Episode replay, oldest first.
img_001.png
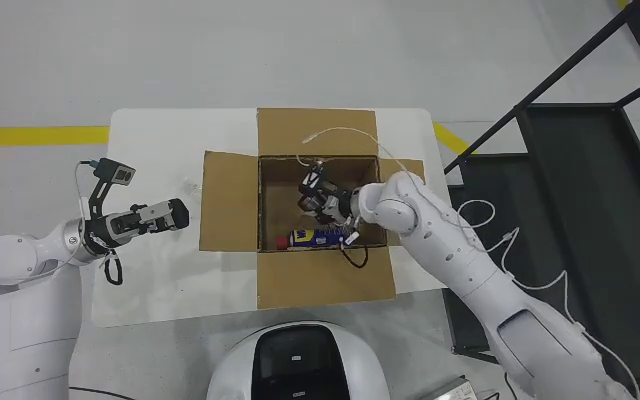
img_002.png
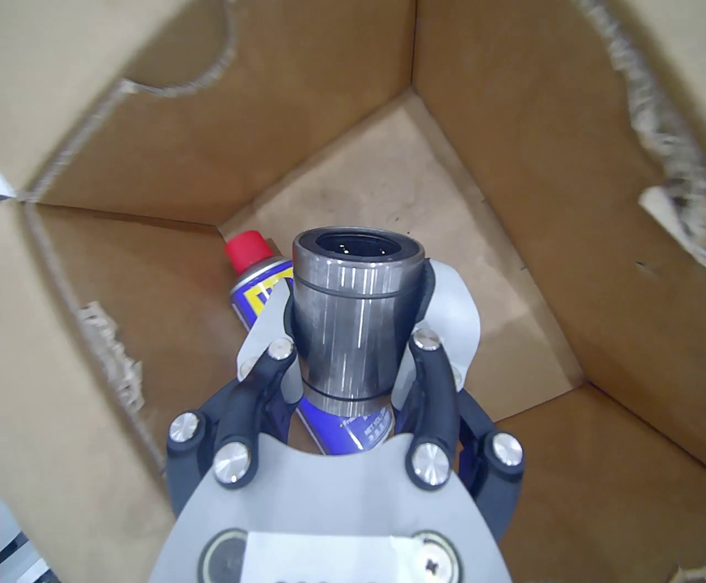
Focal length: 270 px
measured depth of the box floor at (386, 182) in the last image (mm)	224
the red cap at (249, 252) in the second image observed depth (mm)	207
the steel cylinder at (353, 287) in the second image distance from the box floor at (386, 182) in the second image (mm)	170
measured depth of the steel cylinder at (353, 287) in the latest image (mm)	82
